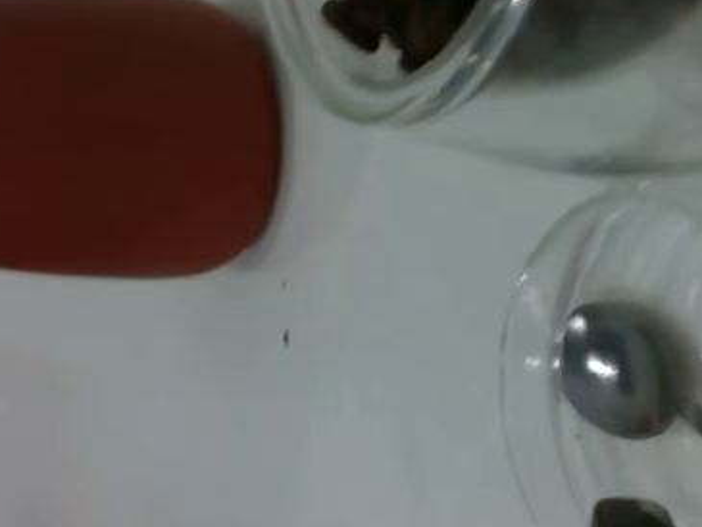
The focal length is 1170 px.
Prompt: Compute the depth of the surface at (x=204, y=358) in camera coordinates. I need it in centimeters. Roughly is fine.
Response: About 43 cm.

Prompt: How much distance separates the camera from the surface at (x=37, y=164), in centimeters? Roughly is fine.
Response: Looks like 32 cm.

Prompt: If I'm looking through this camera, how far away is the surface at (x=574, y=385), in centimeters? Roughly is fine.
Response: It's roughly 23 cm from the lens.

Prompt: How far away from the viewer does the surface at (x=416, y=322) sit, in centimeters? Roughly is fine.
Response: I'd say 30 cm.

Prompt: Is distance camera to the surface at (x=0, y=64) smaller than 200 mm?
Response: No.

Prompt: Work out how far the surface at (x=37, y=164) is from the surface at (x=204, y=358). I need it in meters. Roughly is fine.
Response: Around 0.13 m, point to point.

